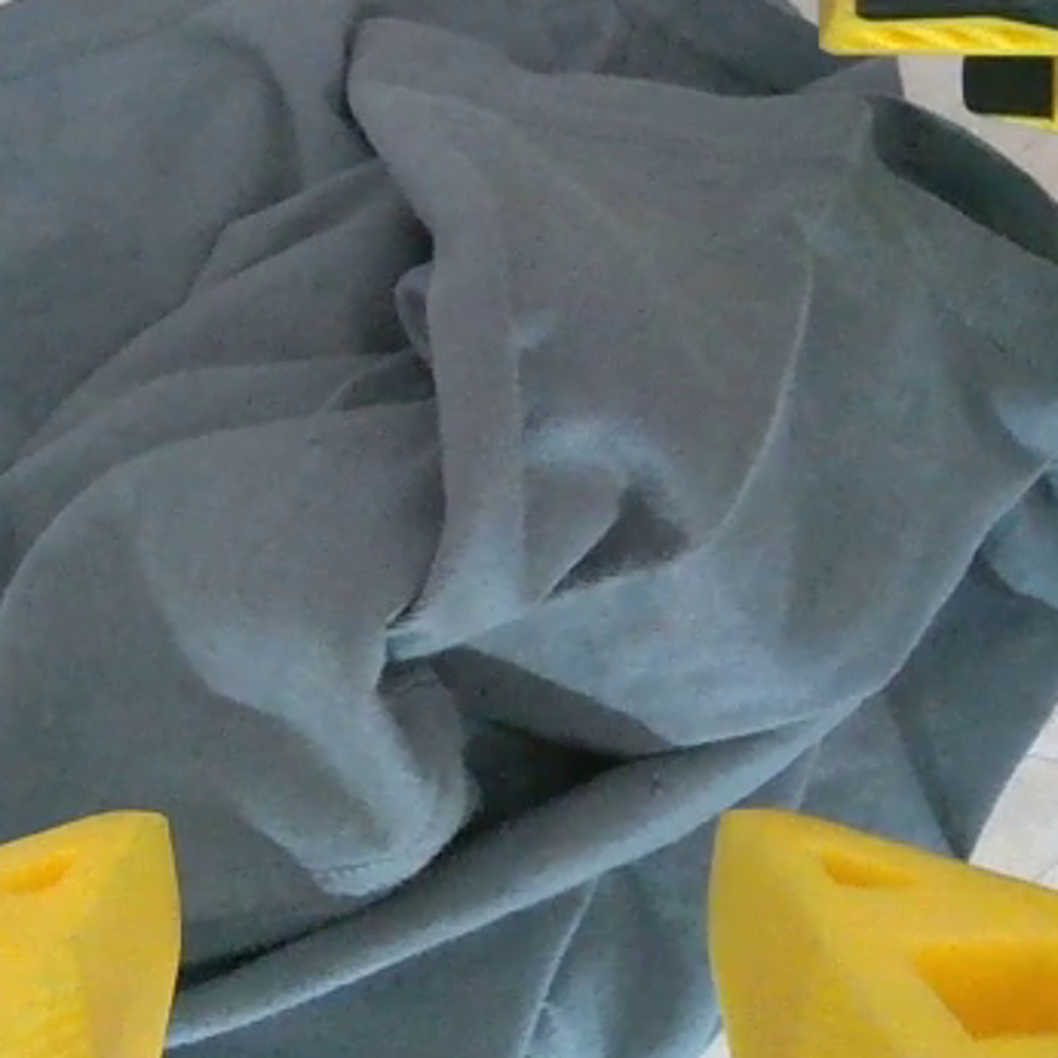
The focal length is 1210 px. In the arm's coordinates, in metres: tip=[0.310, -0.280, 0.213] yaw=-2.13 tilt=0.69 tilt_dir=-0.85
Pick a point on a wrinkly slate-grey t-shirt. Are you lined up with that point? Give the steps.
Wrinkly slate-grey t-shirt: at (483, 430)
Spot straight below the gripper: (290, 767)
Offset right in the picture ≈ 0.026 m
Offset up in the picture ≈ 0.052 m
Picture right, in the arm's axes = (cos(yaw), sin(yaw)) = (cos(-2.13), sin(-2.13)) = (-0.531, -0.848)
Picture up, in the arm's axes = (-sin(yaw), cos(yaw)) = (0.848, -0.531)
Move = offset right × picture right + offset up × picture up = 0.026 × (-0.531, -0.848) + 0.052 × (0.848, -0.531) = (0.030, -0.050) m
New position = tip + move = (0.310, -0.280) + (0.030, -0.050) = (0.340, -0.330) m
Distance to move = √(0.030² + (-0.050)²) = 0.058 m
Lined up (within 0.02 m)? 0.058 ≥ 0.02, so no
